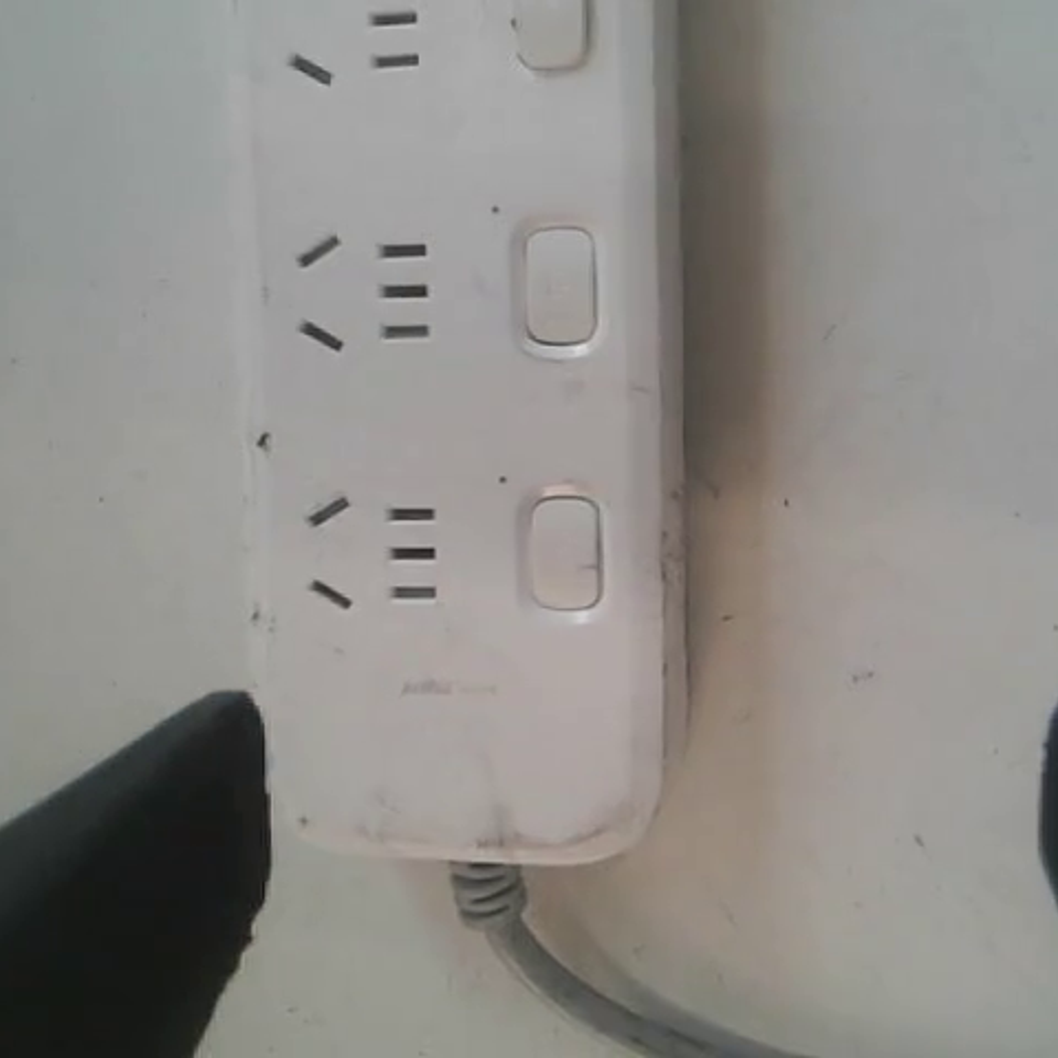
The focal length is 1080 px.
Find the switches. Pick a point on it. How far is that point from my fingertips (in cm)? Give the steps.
Where the fingertips would meet: at (659, 769), depth ≈ 12.0 cm
Switches: at (563, 552), depth ≈ 16.4 cm
Ahead = object depth − fingertip depth = 16.4 − 12.0 = 4.4 cm
Right of the fingertips ≈ -1.4 cm
Down from the fingertips ≈ -2.1 cm
Total distance = √(ahead² + right² + down²) = √(4.4² + (-1.4)² + (-2.1)²) = 5.1 cm
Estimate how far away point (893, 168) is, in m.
0.184
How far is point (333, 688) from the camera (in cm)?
17.1
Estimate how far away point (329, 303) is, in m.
0.168
